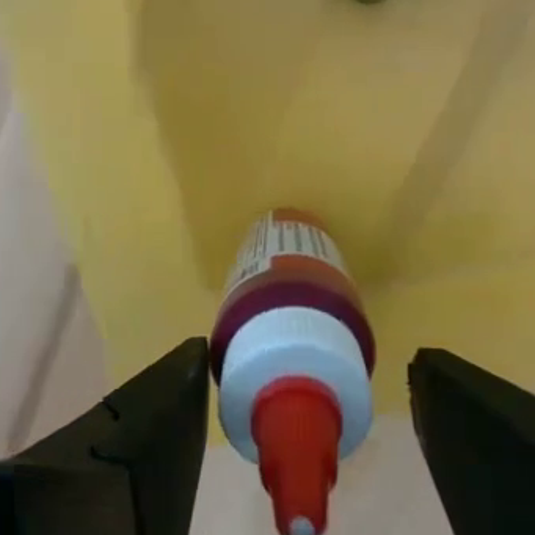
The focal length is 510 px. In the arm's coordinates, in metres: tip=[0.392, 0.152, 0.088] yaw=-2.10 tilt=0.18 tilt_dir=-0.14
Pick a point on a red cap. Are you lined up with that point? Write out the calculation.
Red cap: at (298, 433)
Where the gripper would land: (316, 363)
Error right in the picture: about -0.003 m
Error up in the picture: about 0.004 m
Picture right, in the arm's axes = (cos(yaw), sin(yaw)) = (cos(-2.10), sin(-2.10)) = (-0.505, -0.863)
Picture up, in the arm's axes = (-sin(yaw), cos(yaw)) = (0.863, -0.505)
Move = error right * picture right + error up * picture up = -0.003 * (-0.505, -0.863) + 0.004 * (0.863, -0.505) = (0.005, 0.001) m
New position = tip + move = (0.392, 0.152) + (0.005, 0.001) = (0.397, 0.153) m
Length of the move = sqrt(0.005^2 + 0.001^2) = 0.005 m
Lined up (within 0.02 m)? 0.005 < 0.02, so yes
